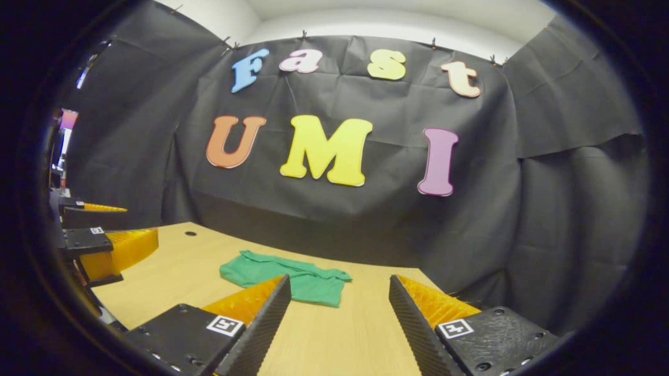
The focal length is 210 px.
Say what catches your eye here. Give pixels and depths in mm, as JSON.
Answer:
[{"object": "shirt", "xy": [318, 288], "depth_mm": 524}]

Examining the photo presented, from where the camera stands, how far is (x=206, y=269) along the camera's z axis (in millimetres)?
478

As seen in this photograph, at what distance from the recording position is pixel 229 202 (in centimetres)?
83.3

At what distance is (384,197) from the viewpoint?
2.526ft

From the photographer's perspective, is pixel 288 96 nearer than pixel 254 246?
No

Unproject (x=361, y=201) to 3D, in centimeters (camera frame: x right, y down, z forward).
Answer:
(10.7, 5.8, 78.6)

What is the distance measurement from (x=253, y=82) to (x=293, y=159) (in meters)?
0.616

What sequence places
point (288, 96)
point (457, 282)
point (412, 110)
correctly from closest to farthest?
point (457, 282), point (412, 110), point (288, 96)

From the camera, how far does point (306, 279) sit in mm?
567

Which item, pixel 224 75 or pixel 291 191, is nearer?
pixel 291 191

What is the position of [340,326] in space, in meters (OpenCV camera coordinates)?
(0.010, 0.354, 0.358)

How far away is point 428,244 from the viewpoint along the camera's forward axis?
29.63 inches

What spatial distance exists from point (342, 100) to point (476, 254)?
3.257 feet

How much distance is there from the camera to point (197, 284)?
0.381 meters

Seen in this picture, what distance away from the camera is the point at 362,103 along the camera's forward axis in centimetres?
85.6

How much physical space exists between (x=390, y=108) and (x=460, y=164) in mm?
422

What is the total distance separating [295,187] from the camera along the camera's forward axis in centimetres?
82.9

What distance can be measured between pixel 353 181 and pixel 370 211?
14.9 centimetres
